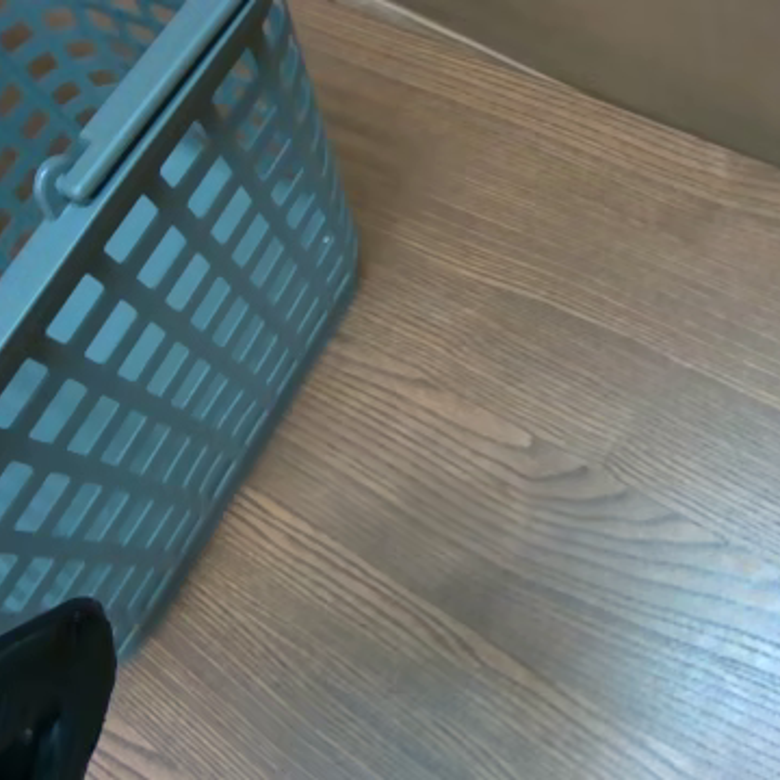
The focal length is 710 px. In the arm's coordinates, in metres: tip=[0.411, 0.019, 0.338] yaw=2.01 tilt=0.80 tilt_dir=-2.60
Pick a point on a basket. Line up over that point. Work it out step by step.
Basket: at (63, 230)
Going straight down, the gripper lands at: (526, 642)
Offset right in the image ~ -0.138 m
Offset up in the image ~ 0.122 m
Image right, in the arm's axes = (cos(yaw), sin(yaw)) = (cos(2.01), sin(2.01)) = (-0.425, 0.905)
Image up, in the arm's axes = (-sin(yaw), cos(yaw)) = (-0.905, -0.425)
Move = offset right * image right + offset up * image up = -0.138 * (-0.425, 0.905) + 0.122 * (-0.905, -0.425) = (-0.052, -0.177) m
Target = tip + move = (0.411, 0.019) + (-0.052, -0.177) = (0.359, -0.158) m
Distance to move = sqrt((-0.052)**2 + (-0.177)**2) = 0.184 m
Lined up to begin with (within 0.02 m)? 0.184 >= 0.02, so no
